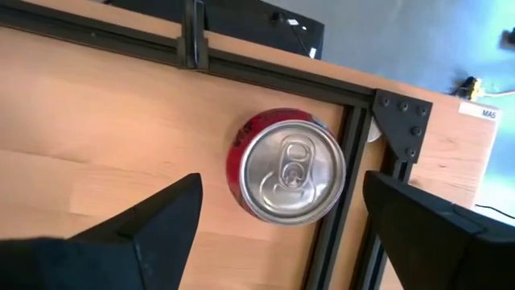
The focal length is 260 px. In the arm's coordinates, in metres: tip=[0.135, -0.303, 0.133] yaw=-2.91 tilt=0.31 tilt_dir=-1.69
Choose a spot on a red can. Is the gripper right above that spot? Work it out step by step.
Red can: at (290, 167)
Spot straight below the gripper: (274, 180)
Gap right in the picture ≈ 0.008 m
Gap up in the picture ≈ 0.006 m
Picture right, in the arm's axes = (cos(yaw), sin(yaw)) = (cos(-2.91), sin(-2.91)) = (-0.973, -0.230)
Picture up, in the arm's axes = (-sin(yaw), cos(yaw)) = (0.230, -0.973)
Move = gap right * picture right + gap up * picture up = 0.008 * (-0.973, -0.230) + 0.006 * (0.230, -0.973) = (-0.006, -0.008) m
New position = tip + move = (0.135, -0.303) + (-0.006, -0.008) = (0.129, -0.311) m
Length of the move = sqrt((-0.006)^2 + (-0.008)^2) = 0.010 m
Lined up (within 0.02 m)? 0.010 < 0.02, so yes
